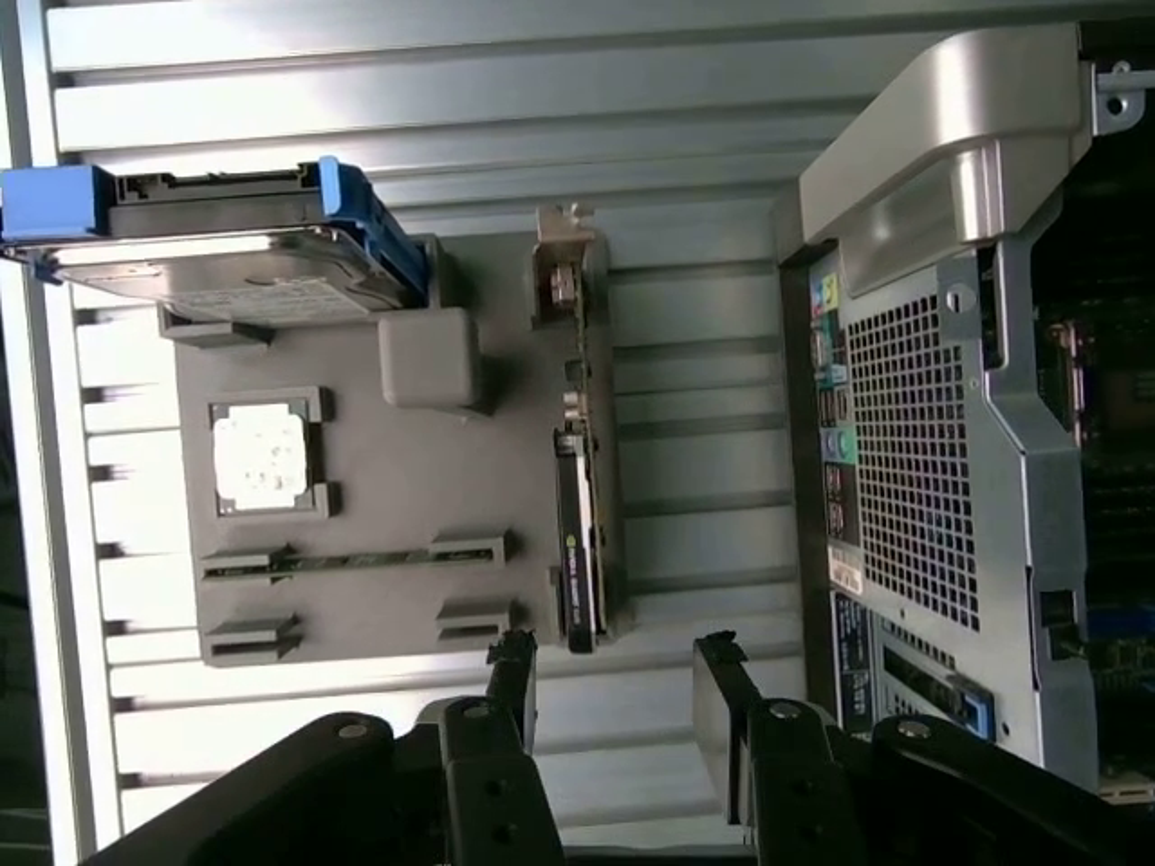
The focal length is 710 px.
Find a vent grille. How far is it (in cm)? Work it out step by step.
Pixel: (905, 374)
Endpoints: (902, 305), (922, 604)
Size in the image = √((922 - 902)² + (604 - 305)²) = 300 px
Actual size ≈ 11.0 cm
Distance from the camera = focal length × actual size / size in the image = 710 × 11.0 / 300 = 26.0 cm
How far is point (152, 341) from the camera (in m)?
0.36
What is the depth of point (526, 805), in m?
0.08
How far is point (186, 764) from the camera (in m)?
0.37
